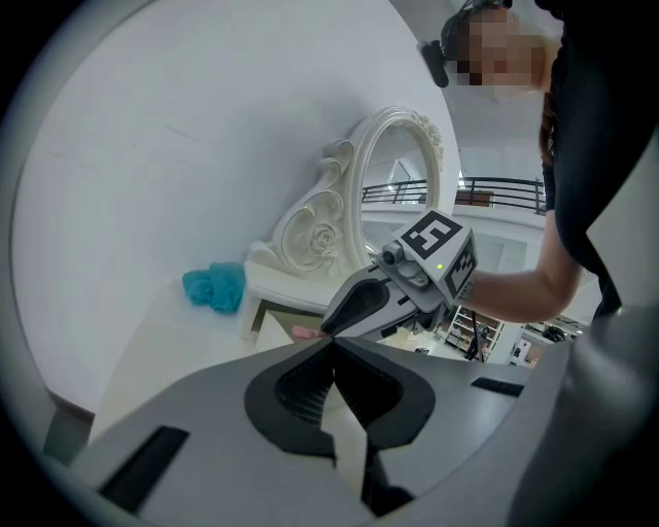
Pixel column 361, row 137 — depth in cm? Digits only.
31.9

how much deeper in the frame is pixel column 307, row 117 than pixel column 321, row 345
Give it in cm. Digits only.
19.1

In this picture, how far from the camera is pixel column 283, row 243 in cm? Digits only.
28.7

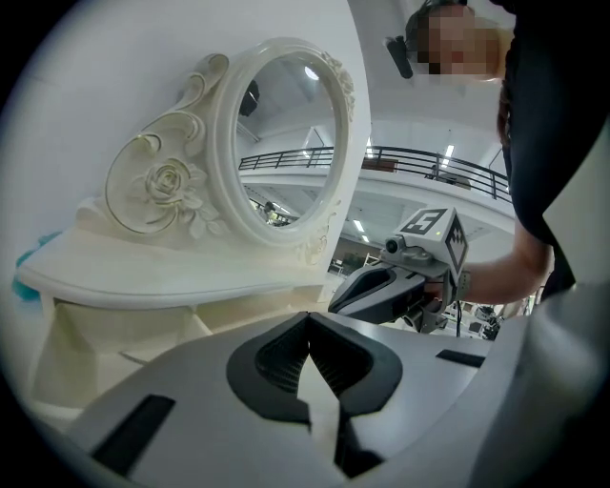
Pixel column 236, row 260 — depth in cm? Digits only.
29.4

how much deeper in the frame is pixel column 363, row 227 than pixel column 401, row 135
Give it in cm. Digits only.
178.0

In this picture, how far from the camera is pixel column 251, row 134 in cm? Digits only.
508.1

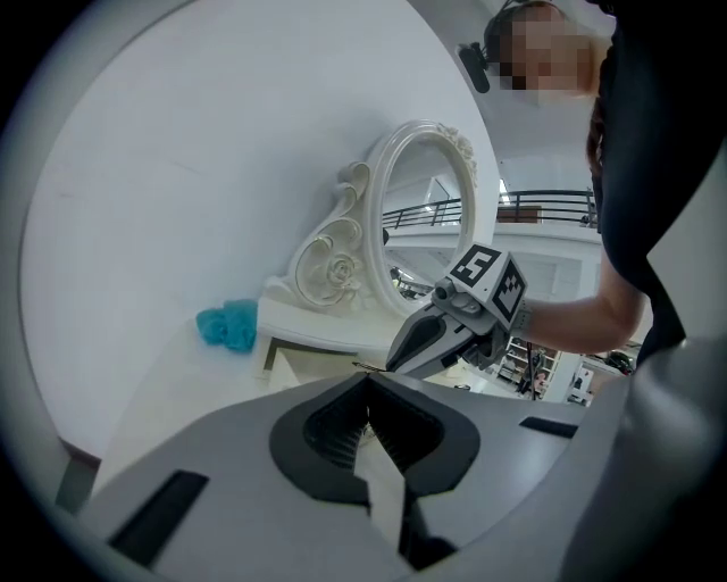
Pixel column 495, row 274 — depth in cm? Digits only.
14.8

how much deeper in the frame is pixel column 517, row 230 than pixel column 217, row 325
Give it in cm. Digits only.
185.9

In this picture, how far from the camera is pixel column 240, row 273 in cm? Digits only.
27.4

